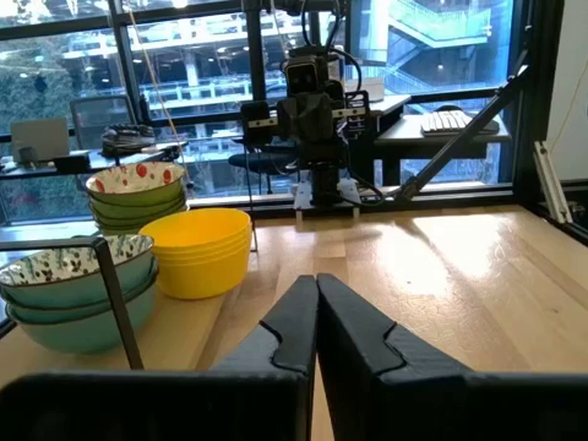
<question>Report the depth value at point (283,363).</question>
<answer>I'd estimate 0.060 m.</answer>
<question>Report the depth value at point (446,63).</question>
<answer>I'd estimate 3.100 m.</answer>
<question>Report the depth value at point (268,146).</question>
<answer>I'd estimate 0.644 m.</answer>
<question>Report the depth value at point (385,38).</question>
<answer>I'd estimate 3.071 m.</answer>
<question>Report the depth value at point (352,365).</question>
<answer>I'd estimate 0.070 m.</answer>
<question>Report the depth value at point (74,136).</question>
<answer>I'd estimate 3.138 m.</answer>
